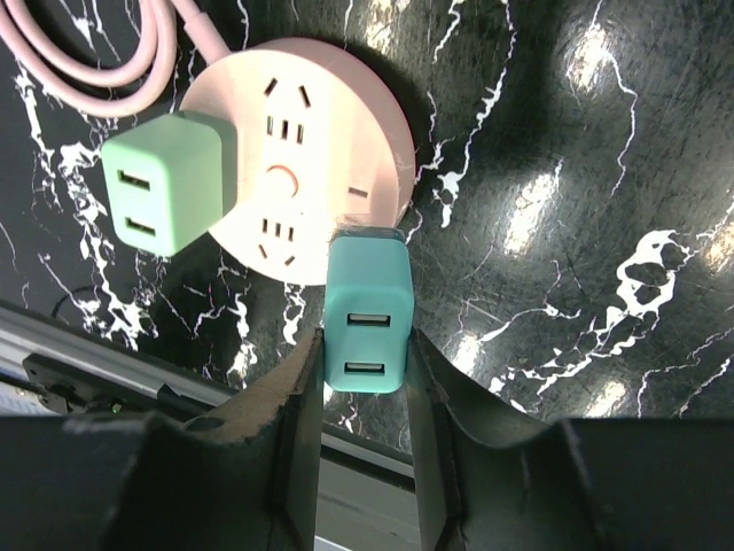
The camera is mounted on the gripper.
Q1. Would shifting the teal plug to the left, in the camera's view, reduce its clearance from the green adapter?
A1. yes

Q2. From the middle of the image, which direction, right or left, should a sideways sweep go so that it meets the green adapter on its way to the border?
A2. left

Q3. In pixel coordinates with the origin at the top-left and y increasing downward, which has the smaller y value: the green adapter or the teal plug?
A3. the green adapter

